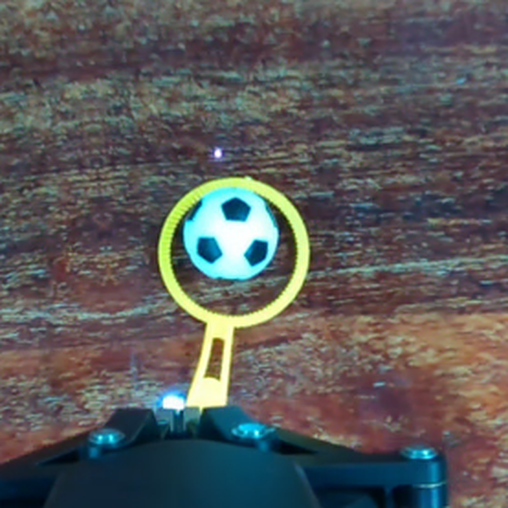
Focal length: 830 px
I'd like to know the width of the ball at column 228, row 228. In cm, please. 3.4 cm or so.
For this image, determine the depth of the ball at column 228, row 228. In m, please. Maybe 0.292 m.
